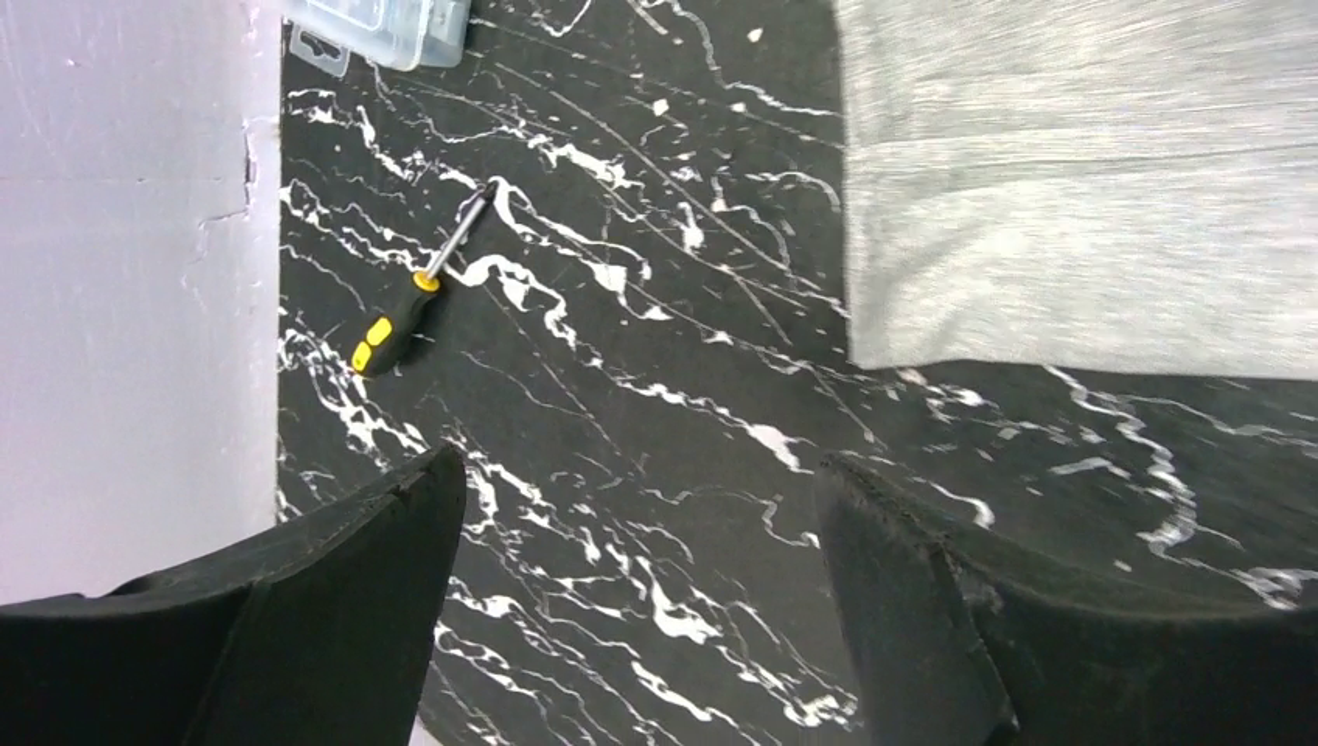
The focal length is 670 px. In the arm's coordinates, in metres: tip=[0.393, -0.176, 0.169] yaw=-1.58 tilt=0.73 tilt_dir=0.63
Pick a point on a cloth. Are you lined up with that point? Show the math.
Cloth: at (1082, 135)
Spot straight below the gripper: (817, 321)
Offset right in the picture: about 0.083 m
Offset up in the picture: about 0.071 m
Picture right, in the arm's axes = (cos(yaw), sin(yaw)) = (cos(-1.58), sin(-1.58)) = (-0.009, -1.000)
Picture up, in the arm's axes = (-sin(yaw), cos(yaw)) = (1.000, -0.009)
Move = offset right * picture right + offset up * picture up = 0.083 * (-0.009, -1.000) + 0.071 * (1.000, -0.009) = (0.070, -0.084) m
Target = tip + move = (0.393, -0.176) + (0.070, -0.084) = (0.463, -0.260) m
Length of the move = sqrt(0.070^2 + (-0.084)^2) = 0.109 m
Lined up (within 0.02 m)? 0.109 >= 0.02, so no
